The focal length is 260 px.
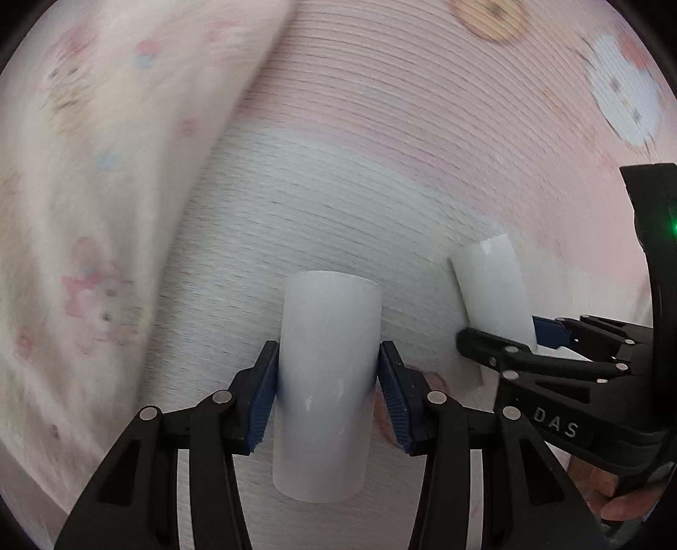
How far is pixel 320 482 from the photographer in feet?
0.28

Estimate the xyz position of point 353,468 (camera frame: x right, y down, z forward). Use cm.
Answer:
(0.7, 8.0, 9.0)

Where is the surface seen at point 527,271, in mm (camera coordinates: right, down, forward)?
(155, -8, 171)

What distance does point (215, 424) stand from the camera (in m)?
0.06

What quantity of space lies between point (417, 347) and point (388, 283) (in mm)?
40

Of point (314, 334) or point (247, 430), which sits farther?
point (314, 334)

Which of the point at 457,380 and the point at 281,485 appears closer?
the point at 281,485

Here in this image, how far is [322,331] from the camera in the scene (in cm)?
9.7

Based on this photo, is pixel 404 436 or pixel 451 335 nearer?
pixel 404 436

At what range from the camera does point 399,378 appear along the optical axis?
3.53 inches

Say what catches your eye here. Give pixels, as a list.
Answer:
- printed pillow (105,191)
- waffle-weave blanket (422,139)

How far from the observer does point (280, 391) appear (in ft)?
0.33

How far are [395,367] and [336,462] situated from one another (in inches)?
1.86

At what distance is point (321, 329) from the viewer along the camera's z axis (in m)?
0.10

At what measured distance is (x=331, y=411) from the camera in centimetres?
9.1

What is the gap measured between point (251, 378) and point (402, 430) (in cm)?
5.6

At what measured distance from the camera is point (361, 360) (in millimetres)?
100

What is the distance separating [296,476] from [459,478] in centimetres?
7.3
